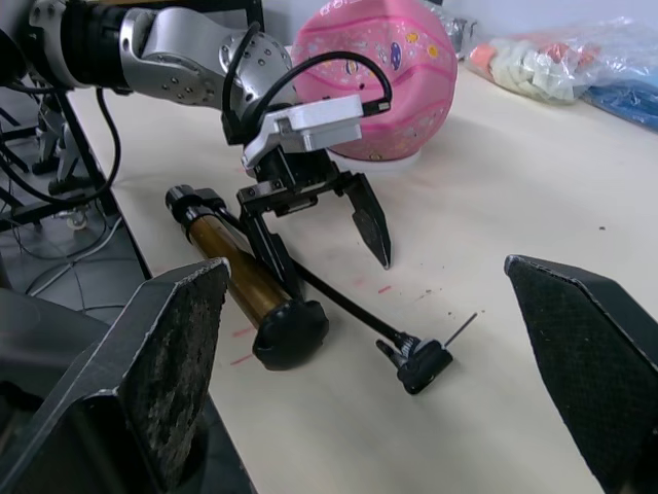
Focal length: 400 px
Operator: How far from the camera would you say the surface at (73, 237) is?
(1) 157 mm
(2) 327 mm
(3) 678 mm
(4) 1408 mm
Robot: 4
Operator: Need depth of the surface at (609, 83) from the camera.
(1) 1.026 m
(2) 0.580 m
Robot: 2
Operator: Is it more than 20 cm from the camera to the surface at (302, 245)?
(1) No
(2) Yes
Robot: 2
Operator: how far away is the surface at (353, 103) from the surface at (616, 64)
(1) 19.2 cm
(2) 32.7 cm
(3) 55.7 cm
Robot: 3
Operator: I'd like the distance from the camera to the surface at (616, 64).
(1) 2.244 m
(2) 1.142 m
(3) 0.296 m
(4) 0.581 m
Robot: 4
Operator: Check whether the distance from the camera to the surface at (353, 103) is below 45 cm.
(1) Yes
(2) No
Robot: 1
